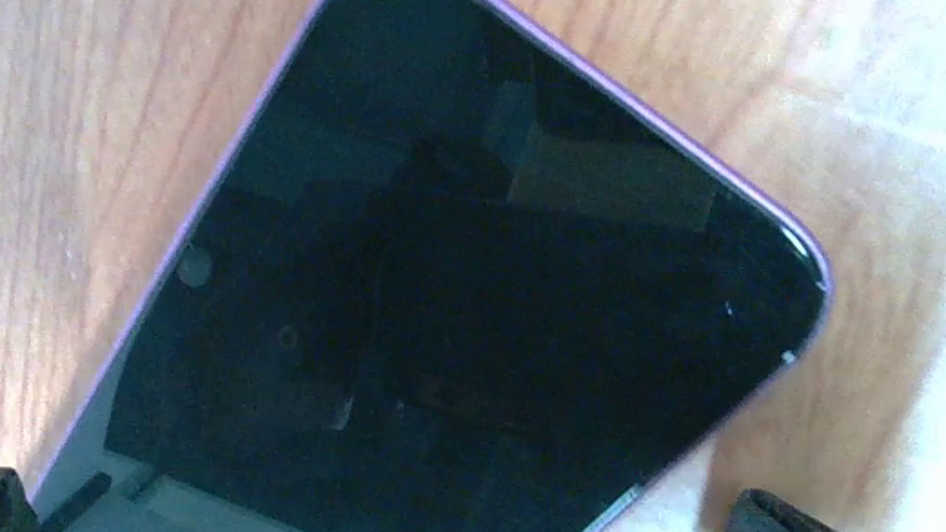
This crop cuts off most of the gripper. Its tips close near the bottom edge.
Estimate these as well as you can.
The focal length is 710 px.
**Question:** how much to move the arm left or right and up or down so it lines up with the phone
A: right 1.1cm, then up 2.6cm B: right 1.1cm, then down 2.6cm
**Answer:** A

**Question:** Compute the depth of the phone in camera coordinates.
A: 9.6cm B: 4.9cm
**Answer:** A

